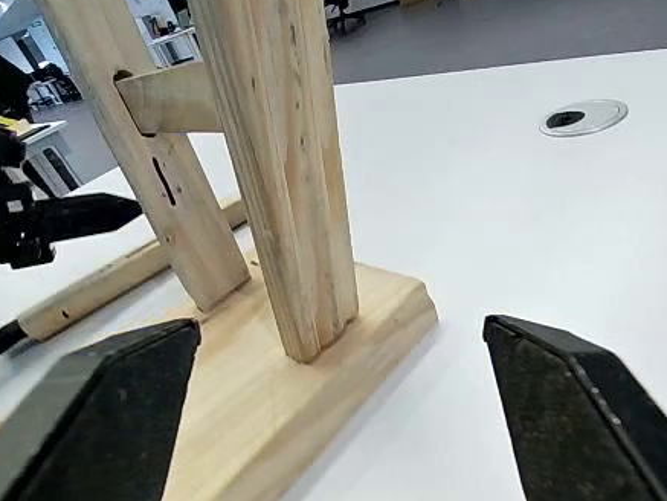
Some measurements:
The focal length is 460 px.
Nearer to camera: the surface at 260,315, or the surface at 632,112?
Answer: The surface at 260,315.
Nearer to camera: the surface at 95,64, or the surface at 327,426?
Answer: The surface at 327,426.
What is the distance between the surface at 95,64 and the surface at 234,376, measured point to point?
Answer: About 0.157 meters.
Now find how far the surface at 327,426 is from the surface at 632,112.
Answer: About 0.314 meters.
So how far away from us is the surface at 234,376 in this picture?
Answer: About 0.208 meters.
In three-dimensional space, how far apart are the surface at 241,344 and the surface at 141,93?
Answer: About 0.124 meters.
Is the surface at 141,93 in excess of 0.44 meters from the lens? (Y/N)
Answer: N.
